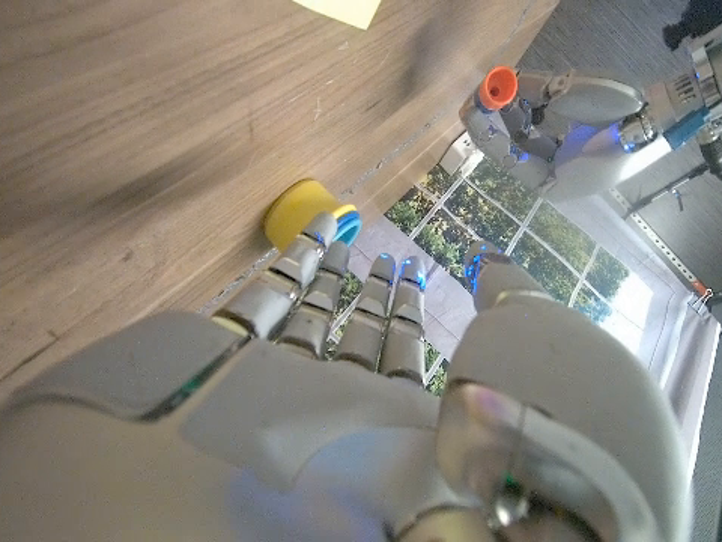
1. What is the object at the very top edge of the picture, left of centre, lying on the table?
A yellow piece of paper
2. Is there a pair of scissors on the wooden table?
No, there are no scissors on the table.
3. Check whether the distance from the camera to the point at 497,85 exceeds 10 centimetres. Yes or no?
Yes
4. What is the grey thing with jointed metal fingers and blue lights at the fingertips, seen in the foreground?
A robot hand
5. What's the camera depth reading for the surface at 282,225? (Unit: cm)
About 30.2 centimetres.
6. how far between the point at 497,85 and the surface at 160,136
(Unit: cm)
Straight line: 24.2 centimetres.
